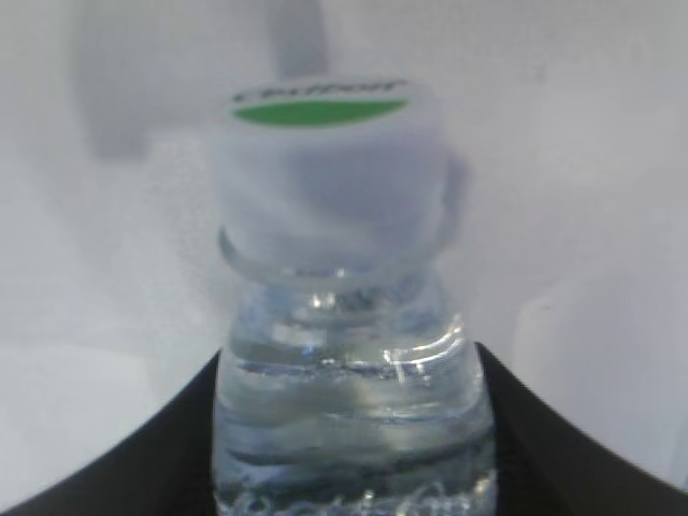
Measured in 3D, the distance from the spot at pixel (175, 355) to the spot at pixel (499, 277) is 8.1 centimetres.
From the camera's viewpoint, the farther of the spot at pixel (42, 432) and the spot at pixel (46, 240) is the spot at pixel (42, 432).
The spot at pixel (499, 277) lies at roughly 12.5 centimetres from the camera.
